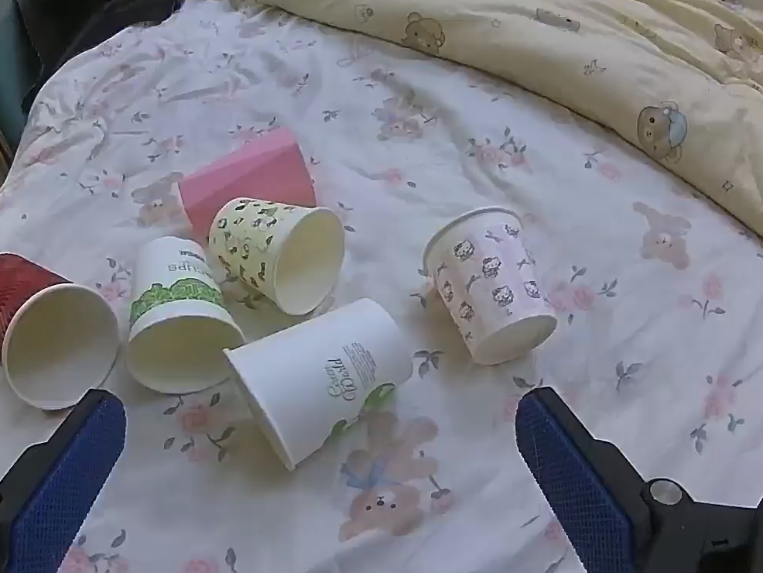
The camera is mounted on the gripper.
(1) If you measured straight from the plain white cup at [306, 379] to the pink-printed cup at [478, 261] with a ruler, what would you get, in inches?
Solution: 4.5 in.
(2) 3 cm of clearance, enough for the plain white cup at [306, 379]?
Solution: No.
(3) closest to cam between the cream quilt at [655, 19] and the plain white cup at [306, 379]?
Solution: The plain white cup.
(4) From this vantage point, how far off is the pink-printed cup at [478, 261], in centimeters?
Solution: 25.2 cm.
